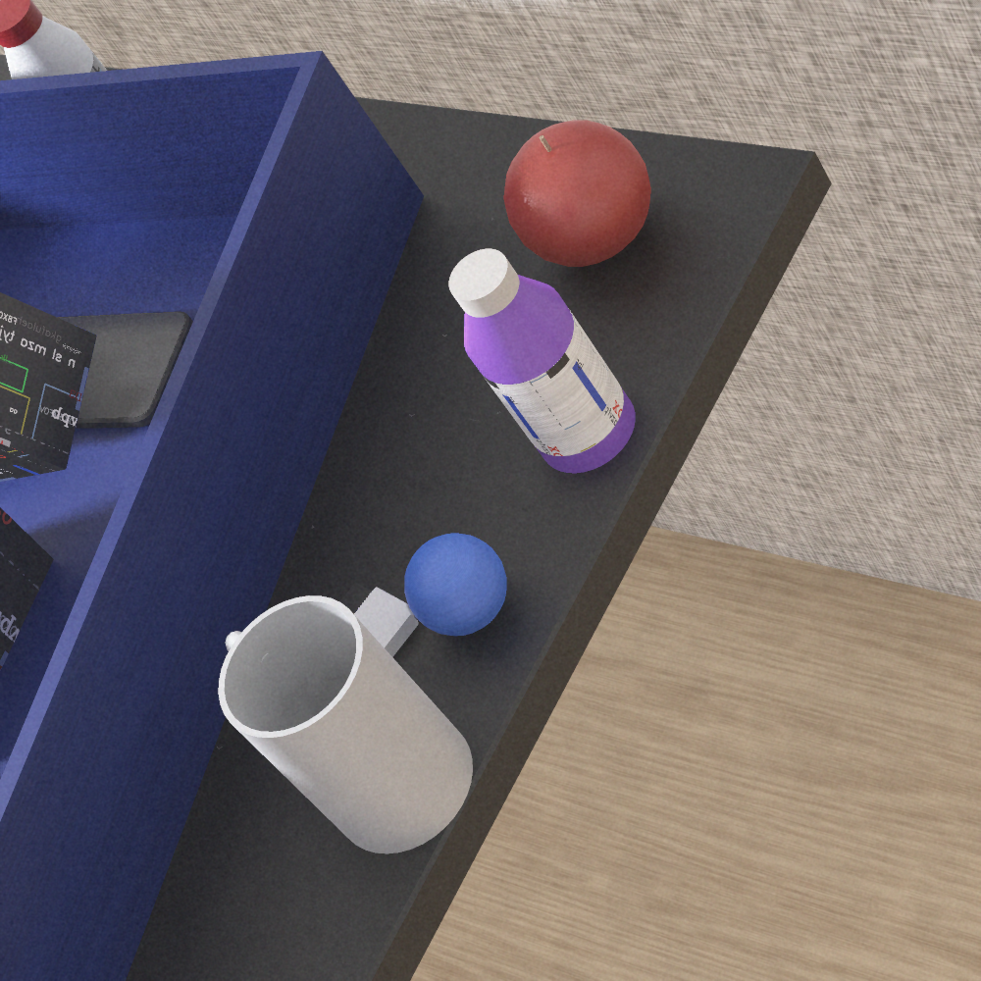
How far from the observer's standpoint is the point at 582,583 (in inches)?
49.12

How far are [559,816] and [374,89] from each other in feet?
2.25

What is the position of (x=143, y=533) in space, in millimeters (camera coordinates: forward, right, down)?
(1239, -164, 20)

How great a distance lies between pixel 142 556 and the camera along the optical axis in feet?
4.07

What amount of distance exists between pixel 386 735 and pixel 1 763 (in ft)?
0.93

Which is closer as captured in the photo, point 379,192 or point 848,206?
point 379,192

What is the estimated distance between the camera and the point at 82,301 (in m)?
1.52

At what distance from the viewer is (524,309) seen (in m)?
1.21

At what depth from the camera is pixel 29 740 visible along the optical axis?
3.854 ft

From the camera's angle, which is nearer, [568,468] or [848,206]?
[568,468]

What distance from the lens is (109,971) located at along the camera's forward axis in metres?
1.22

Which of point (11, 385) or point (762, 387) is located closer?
point (11, 385)

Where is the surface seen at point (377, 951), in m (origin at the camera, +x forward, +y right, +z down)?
(1.177, -0.051, 0.207)

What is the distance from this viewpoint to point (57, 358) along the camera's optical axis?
1302 millimetres

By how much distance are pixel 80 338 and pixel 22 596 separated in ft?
0.52

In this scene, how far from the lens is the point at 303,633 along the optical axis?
3.875ft

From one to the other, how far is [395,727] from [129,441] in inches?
13.77
